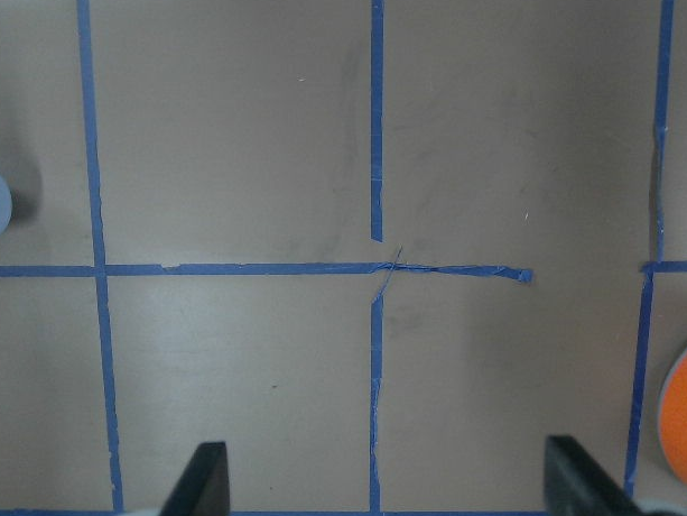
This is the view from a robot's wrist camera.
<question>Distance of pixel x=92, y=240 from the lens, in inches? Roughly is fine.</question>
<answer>18 inches.</answer>
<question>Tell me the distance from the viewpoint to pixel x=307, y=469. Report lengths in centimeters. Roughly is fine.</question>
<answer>Close to 48 centimeters.</answer>
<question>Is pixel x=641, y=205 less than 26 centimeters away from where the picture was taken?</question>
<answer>no</answer>
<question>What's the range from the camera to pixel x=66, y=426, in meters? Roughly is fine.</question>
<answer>0.48 meters.</answer>
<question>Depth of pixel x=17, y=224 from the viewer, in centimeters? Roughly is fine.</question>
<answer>It's about 45 centimeters away.</answer>
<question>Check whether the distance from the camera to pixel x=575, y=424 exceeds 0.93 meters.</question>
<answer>no</answer>
